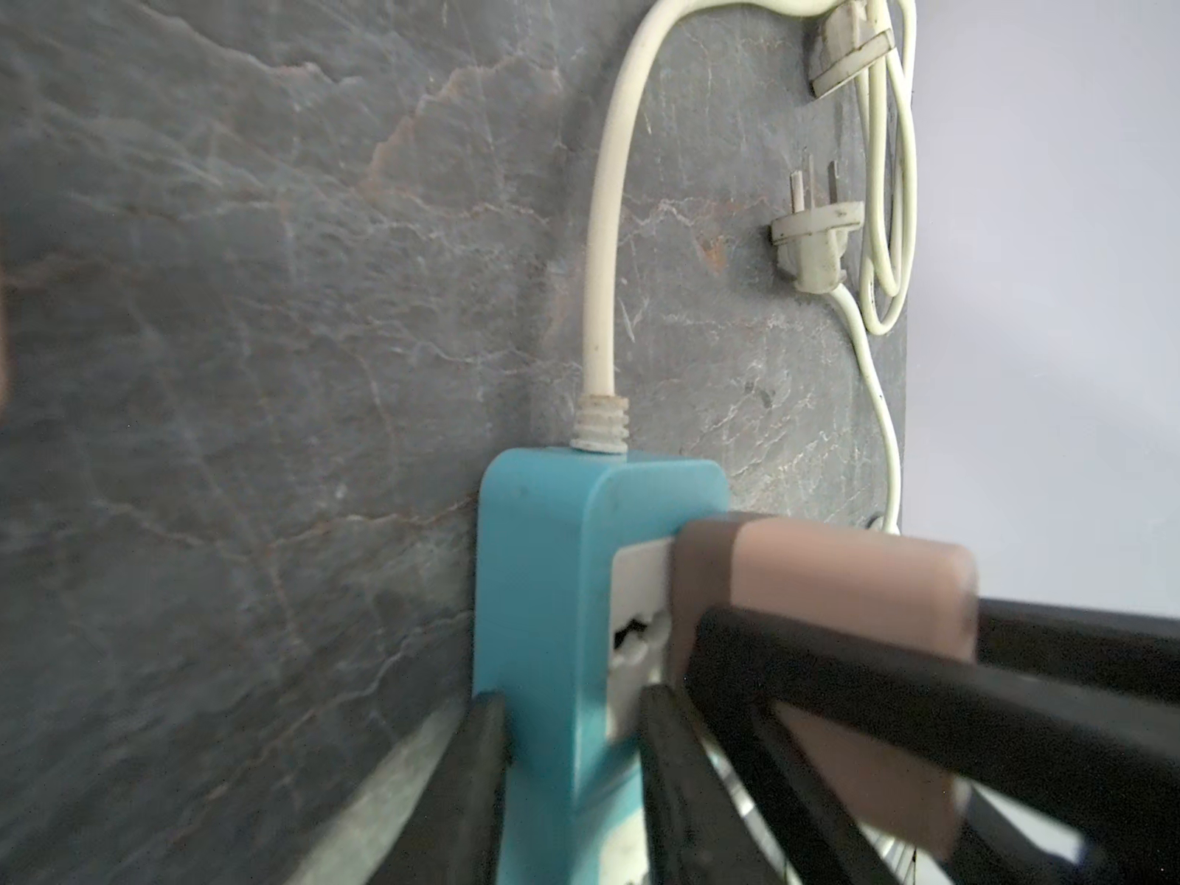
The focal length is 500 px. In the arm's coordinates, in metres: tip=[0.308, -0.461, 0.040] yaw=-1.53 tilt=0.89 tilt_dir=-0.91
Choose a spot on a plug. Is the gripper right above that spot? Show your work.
Plug: at (810, 231)
Going straight down, the gripper lands at: (558, 723)
Error right in the picture ≈ 0.132 m
Error up in the picture ≈ 0.122 m
Picture right, in the arm's axes = (cos(yaw), sin(yaw)) = (cos(-1.53), sin(-1.53)) = (0.041, -0.999)
Picture up, in the arm's axes = (-sin(yaw), cos(yaw)) = (0.999, 0.041)
Move = error right · picture right + error up · picture up = 0.132 · (0.041, -0.999) + 0.122 · (0.999, 0.041) = (0.127, -0.127) m
New position = tip + move = (0.308, -0.461) + (0.127, -0.127) = (0.435, -0.588) m
Length of the move = √(0.127² + (-0.127)²) = 0.180 m
Lined up (within 0.02 m)? 0.180 ≥ 0.02, so no
